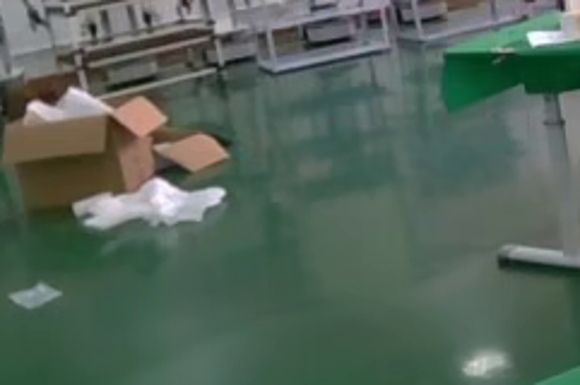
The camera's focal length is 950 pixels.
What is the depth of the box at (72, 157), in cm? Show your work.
True size ≈ 62.8 cm
Opposite edges: (12, 169), (149, 143)
Size in pixels = √((149 − 12)² + (169 − 143)²) = 139 px
Distance from the camera = focal length × true size ÷ size in pixels = 950 × 62.8 ÷ 139 = 429.2 cm
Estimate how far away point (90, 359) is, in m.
2.845
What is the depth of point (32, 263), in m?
3.788
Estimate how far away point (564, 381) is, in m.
0.847
